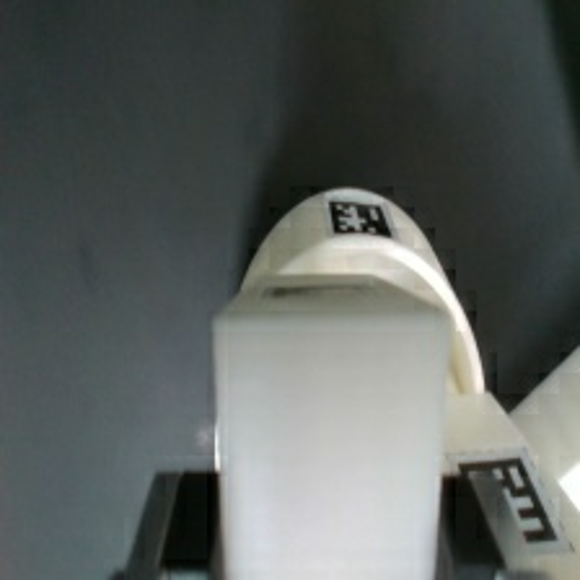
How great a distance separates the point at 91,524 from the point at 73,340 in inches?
2.25

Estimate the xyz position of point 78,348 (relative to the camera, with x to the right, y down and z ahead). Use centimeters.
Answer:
(-9.2, 1.5, 17.6)

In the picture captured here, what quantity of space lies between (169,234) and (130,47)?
4.1cm

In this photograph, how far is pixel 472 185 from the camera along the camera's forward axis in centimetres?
16.4

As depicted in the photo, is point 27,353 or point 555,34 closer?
point 555,34

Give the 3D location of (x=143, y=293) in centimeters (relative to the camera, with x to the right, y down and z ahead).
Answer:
(-6.3, 0.2, 17.1)

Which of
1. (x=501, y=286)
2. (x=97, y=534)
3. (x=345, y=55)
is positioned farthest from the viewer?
(x=97, y=534)

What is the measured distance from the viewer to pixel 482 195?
0.165 metres

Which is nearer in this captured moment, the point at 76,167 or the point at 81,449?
the point at 76,167

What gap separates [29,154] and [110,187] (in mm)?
30

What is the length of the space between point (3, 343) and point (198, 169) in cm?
9.6

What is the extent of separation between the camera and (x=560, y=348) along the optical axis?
18.2cm

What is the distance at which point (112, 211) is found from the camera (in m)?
0.162

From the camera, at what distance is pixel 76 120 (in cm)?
15.3

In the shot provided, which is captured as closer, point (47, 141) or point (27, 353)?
point (47, 141)

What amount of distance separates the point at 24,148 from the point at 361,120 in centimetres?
12.8

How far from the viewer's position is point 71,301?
0.170 metres

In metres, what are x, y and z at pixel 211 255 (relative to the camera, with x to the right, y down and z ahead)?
(-0.034, -0.007, 0.168)

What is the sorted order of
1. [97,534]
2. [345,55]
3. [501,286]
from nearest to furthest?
1. [345,55]
2. [501,286]
3. [97,534]

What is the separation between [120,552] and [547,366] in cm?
20.8

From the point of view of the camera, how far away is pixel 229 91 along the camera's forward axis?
0.500 ft

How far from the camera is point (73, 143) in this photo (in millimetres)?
155

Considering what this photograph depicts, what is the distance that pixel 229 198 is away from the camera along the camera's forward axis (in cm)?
16.2
